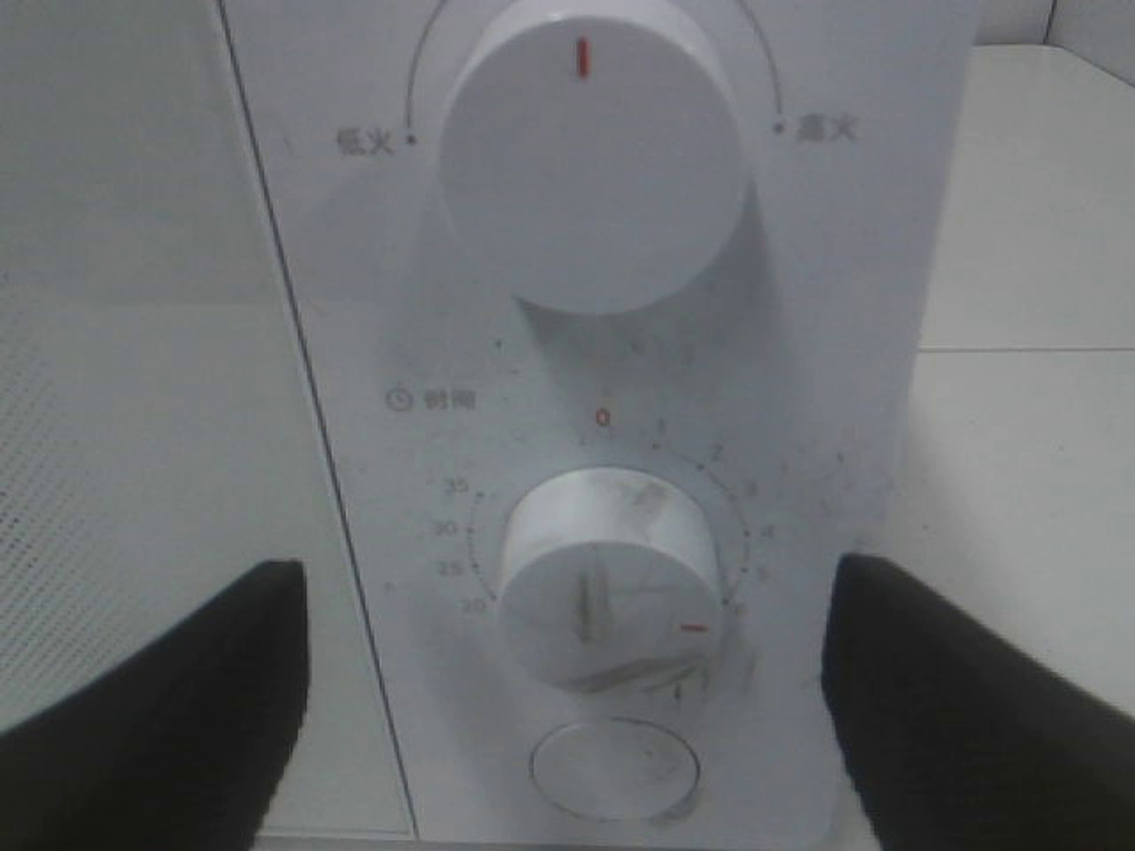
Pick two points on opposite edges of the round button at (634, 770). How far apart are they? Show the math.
True span: about 3.5 cm
Endpoints: (531, 770), (697, 770)
Span in the image = 697 - 531 = 166 px
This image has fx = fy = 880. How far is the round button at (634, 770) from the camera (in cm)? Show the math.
Distance = focal length * true span / span in the image = 880 * 3.5 / 166 = 18.6 cm
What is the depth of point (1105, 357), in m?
0.416
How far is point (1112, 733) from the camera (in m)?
0.076
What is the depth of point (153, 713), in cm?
7.9
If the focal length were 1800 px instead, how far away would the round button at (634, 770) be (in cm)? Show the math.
Distance = focal length * true span / span in the image = 1800 * 3.5 / 166 = 38.0 cm
